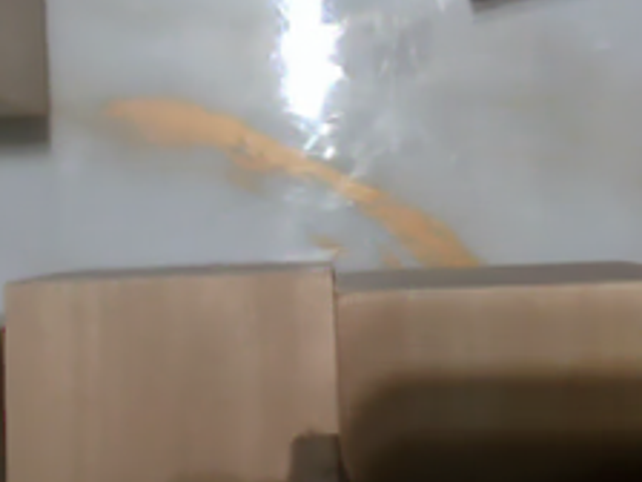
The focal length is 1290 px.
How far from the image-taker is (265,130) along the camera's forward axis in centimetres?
28.5

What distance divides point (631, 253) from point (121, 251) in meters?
0.11

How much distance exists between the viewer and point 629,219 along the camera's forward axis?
28.4 cm

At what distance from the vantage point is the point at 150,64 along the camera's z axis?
0.29 meters

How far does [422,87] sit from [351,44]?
18mm

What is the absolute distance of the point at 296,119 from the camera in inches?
11.22

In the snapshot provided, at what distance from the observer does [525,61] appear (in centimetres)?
28.3

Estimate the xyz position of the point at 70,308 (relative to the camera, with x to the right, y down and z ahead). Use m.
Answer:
(-0.037, 0.010, 0.190)

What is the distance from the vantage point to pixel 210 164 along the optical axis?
0.937ft

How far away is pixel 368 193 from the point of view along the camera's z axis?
285 millimetres

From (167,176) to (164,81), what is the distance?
21 mm

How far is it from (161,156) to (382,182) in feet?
0.16

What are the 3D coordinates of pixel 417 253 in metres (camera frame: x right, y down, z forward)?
(0.021, 0.003, 0.285)

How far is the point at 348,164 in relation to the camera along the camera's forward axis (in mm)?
285

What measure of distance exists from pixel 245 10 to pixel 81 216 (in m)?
0.06

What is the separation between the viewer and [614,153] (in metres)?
0.28

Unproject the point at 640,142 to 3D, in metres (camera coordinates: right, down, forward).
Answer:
(0.070, -0.022, 0.283)
